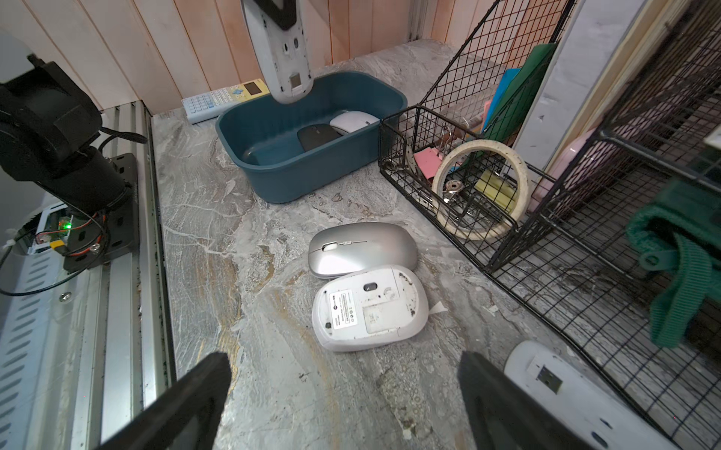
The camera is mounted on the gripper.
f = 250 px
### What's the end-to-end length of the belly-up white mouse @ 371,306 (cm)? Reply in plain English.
Judging from the image, the belly-up white mouse @ 371,306 is about 9.6 centimetres long.

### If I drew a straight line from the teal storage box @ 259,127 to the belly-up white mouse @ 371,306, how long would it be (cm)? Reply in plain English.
In the real scene, the teal storage box @ 259,127 and the belly-up white mouse @ 371,306 are separated by 30.8 centimetres, point to point.

